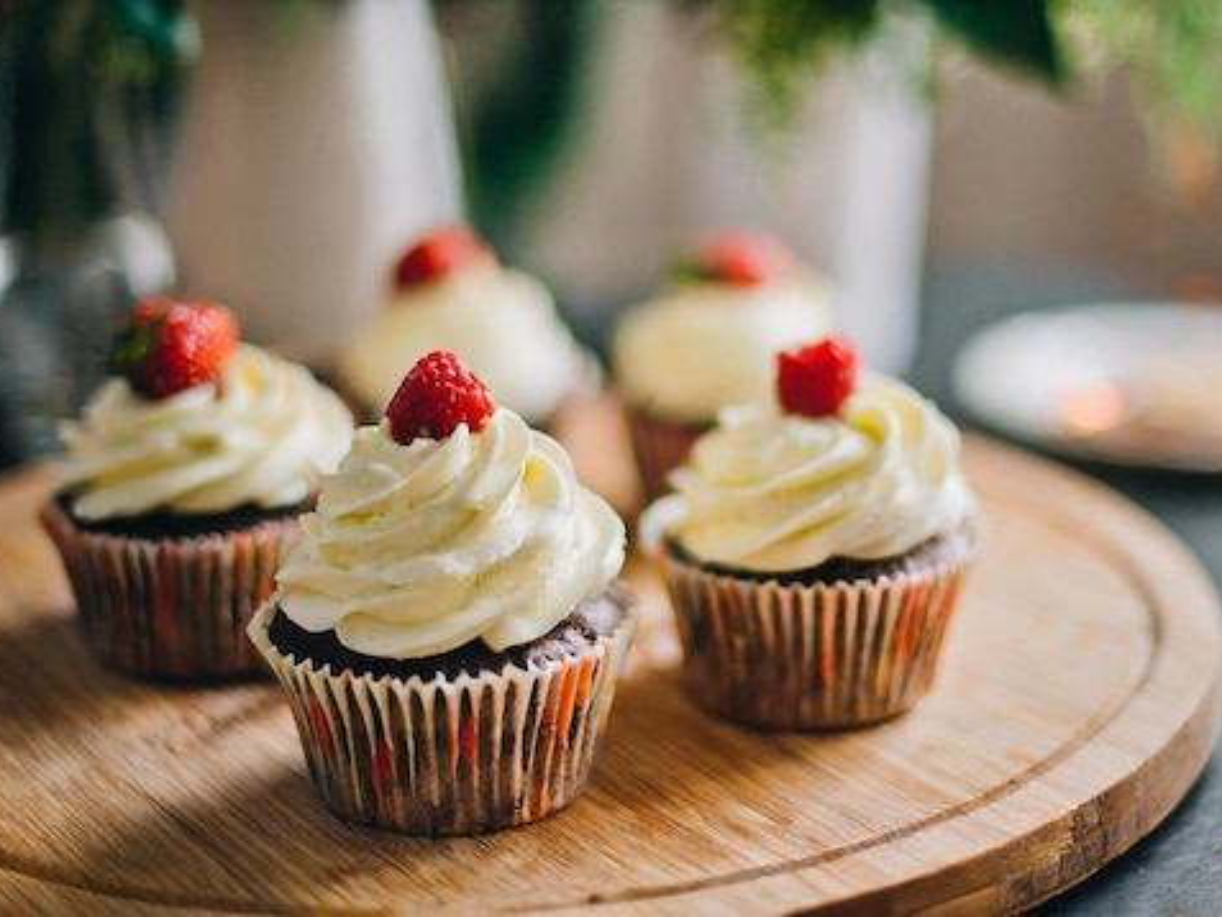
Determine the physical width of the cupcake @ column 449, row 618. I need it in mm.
74mm
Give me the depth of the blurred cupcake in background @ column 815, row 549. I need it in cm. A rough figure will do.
59cm
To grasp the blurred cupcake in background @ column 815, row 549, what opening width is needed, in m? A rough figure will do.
0.07m
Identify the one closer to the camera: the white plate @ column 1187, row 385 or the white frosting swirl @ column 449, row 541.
the white frosting swirl
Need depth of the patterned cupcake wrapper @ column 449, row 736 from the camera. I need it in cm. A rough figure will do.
55cm
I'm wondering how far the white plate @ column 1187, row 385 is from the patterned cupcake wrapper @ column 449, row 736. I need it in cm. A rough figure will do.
33cm
